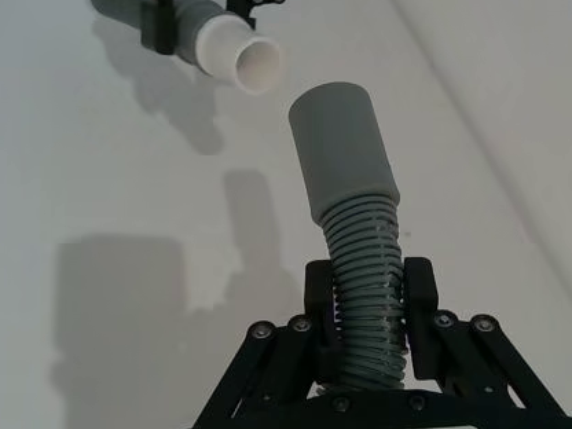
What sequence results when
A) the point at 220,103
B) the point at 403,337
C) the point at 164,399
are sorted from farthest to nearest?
1. the point at 220,103
2. the point at 164,399
3. the point at 403,337

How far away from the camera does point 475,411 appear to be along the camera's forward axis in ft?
0.363

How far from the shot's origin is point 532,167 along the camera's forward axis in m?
0.448

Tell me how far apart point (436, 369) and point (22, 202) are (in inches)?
8.02

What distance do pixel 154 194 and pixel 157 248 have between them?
0.029m

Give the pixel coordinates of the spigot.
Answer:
(241, 57)

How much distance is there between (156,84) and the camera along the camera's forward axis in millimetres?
322

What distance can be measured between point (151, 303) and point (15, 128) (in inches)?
4.46

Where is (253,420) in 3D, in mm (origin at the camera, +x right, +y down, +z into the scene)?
(-7, 43, 114)

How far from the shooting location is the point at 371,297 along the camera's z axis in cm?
15.6

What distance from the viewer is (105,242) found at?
0.867 feet

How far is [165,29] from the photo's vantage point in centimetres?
21.2

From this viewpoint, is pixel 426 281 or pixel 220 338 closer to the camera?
pixel 426 281

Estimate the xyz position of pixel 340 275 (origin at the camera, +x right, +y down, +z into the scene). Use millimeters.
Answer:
(16, 18, 159)

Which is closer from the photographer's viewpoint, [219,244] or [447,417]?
[447,417]

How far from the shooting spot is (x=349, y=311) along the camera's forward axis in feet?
0.510

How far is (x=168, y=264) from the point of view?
27.0cm

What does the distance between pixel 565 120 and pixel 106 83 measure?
14.03 inches
